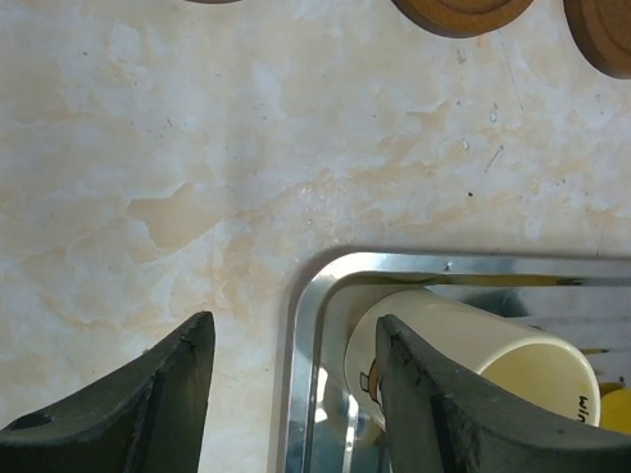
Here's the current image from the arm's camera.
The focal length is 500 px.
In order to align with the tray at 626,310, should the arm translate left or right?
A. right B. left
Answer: A. right
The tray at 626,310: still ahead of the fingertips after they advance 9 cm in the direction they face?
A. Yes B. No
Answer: A. Yes
